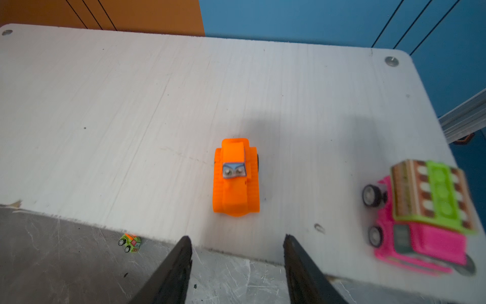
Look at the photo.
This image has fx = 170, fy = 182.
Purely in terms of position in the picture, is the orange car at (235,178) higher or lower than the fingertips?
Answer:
Higher.
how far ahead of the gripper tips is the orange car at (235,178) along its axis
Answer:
0.018 m.
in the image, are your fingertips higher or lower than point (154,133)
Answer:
Lower.
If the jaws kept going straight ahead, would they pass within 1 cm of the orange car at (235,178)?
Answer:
nope
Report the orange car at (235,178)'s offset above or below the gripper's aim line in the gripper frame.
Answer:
0.028 m up.
